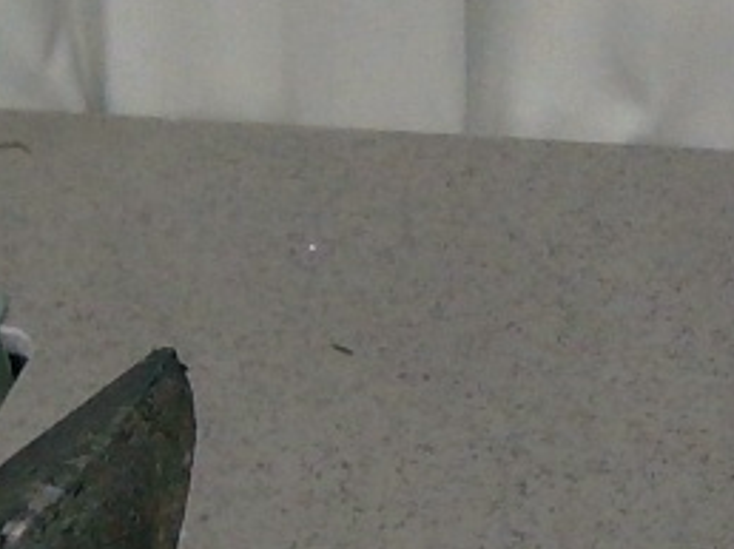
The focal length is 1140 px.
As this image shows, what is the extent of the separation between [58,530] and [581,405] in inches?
16.28

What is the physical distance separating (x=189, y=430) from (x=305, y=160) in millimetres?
529

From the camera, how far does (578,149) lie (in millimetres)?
628

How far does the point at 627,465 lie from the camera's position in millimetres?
450

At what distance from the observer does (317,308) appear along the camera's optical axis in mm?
533

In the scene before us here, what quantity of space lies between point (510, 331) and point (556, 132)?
0.539ft

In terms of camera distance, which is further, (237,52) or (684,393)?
(237,52)

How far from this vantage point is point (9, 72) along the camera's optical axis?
668 mm

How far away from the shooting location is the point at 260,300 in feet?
1.77

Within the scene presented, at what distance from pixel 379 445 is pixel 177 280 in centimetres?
14.5

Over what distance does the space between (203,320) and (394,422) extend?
10.8 cm

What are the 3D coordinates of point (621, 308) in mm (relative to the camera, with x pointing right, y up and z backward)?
(119, -16, -524)

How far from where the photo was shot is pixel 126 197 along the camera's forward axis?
60.8 cm

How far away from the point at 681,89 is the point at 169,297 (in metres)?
0.29

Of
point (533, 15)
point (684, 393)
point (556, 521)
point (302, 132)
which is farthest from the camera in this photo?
point (302, 132)

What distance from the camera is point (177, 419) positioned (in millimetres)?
101

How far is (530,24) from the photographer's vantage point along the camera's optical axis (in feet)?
1.95

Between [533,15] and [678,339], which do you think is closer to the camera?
[678,339]

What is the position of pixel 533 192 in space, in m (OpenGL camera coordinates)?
(0.089, 0.044, -0.598)

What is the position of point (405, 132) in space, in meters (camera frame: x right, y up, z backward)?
(0.023, 0.081, -0.647)

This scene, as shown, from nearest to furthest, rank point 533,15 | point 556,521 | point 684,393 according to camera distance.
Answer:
1. point 556,521
2. point 684,393
3. point 533,15

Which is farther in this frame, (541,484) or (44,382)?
(44,382)

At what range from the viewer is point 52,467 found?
8.6 centimetres
